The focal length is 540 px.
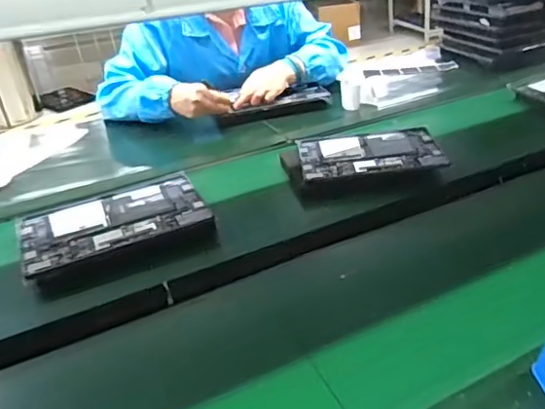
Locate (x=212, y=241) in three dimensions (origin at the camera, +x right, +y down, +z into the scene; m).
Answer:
(-0.082, 0.055, 0.849)

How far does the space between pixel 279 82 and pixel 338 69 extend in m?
0.186

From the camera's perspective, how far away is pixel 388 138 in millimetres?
1011

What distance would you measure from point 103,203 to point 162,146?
37.9cm

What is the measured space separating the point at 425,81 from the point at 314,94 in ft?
1.099

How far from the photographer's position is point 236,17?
1.326m

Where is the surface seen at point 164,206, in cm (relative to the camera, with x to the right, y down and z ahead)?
(-15.6, 0.3, 87.9)

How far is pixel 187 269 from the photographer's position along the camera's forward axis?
2.750 feet

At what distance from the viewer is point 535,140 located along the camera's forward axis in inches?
45.11

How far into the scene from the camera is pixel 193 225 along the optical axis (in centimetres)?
83.9

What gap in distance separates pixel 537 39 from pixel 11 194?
126.3 cm

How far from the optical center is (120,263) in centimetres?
81.7

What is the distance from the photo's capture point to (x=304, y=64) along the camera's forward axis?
4.099 ft

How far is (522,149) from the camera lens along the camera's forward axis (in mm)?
1178

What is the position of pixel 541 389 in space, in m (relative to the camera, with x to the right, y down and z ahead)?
(0.279, 0.190, 0.521)

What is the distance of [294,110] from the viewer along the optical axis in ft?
3.918
